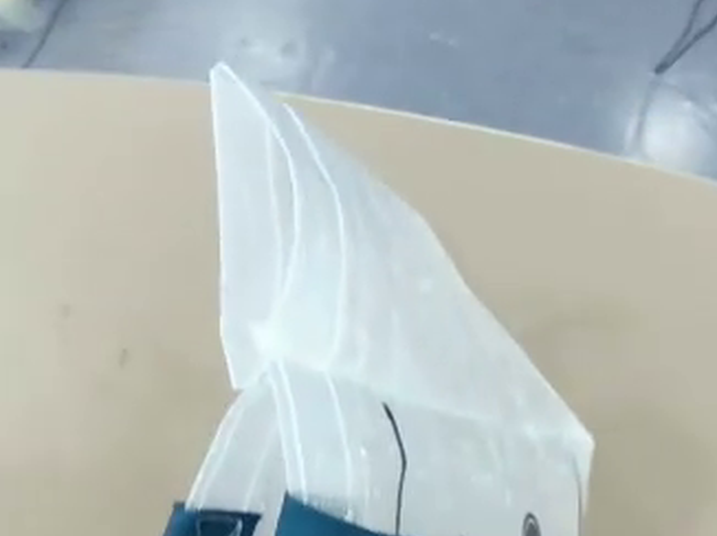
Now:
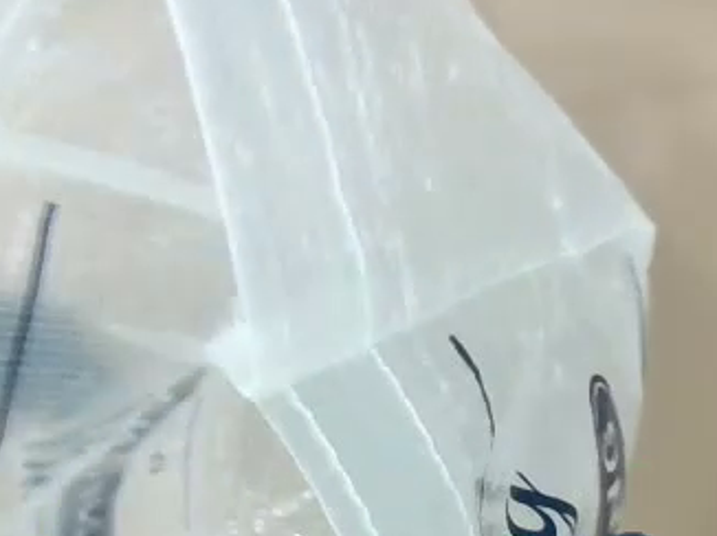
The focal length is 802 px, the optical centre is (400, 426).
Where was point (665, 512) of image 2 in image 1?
out of view
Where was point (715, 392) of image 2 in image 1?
out of view
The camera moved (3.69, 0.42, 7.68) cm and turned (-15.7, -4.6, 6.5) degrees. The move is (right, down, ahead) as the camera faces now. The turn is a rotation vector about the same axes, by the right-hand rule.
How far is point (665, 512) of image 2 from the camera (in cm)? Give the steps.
Same point in image 1: out of view, so can't triangulate
Depth ≈ 36.3 cm
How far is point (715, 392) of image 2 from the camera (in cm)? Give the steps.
Same point in image 1: out of view, so can't triangulate
Depth ≈ 34.7 cm
